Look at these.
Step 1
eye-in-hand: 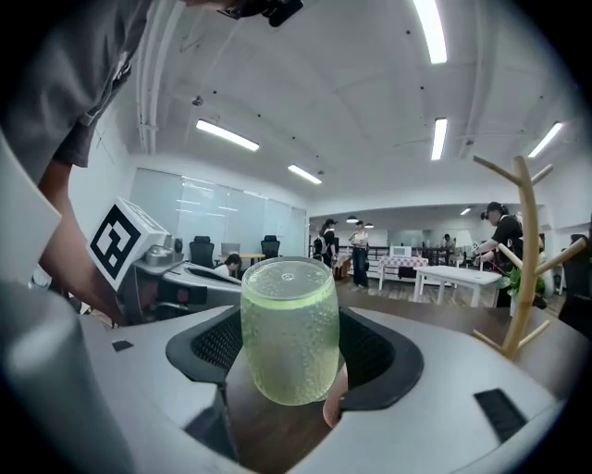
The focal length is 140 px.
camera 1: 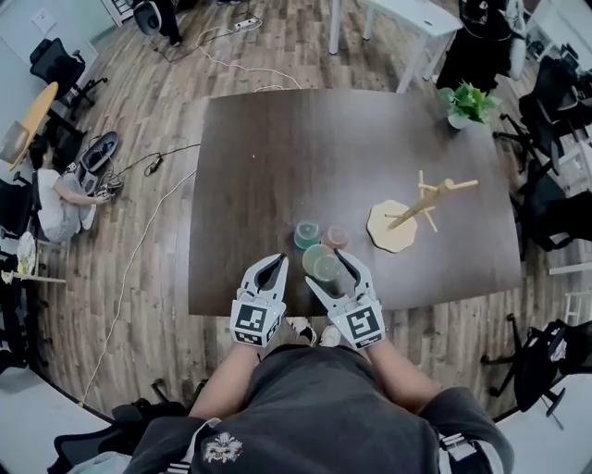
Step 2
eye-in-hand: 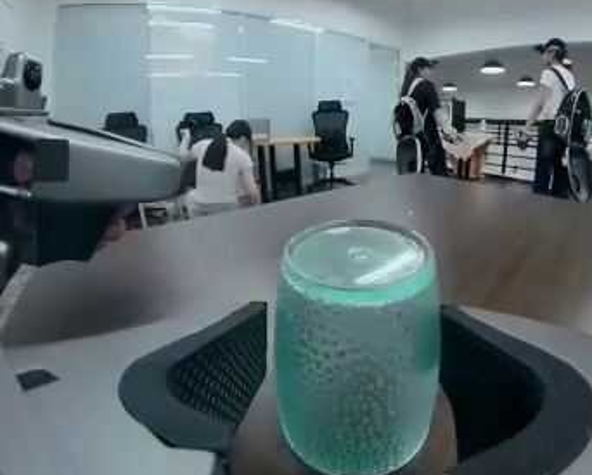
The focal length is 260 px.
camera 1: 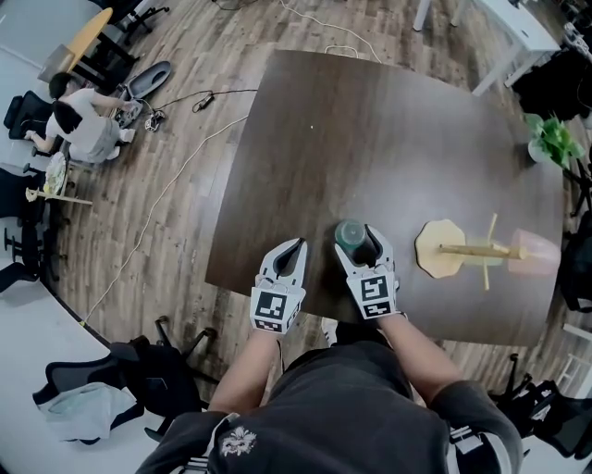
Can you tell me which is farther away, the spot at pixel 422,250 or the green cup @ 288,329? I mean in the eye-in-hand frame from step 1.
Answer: Farther: the spot at pixel 422,250
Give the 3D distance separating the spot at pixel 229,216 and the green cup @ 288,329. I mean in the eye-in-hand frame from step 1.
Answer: I get 362 cm.
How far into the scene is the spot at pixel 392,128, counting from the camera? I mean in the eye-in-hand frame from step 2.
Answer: 432 cm or so.
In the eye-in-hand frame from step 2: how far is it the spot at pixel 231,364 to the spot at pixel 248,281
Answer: Approximately 19 cm.
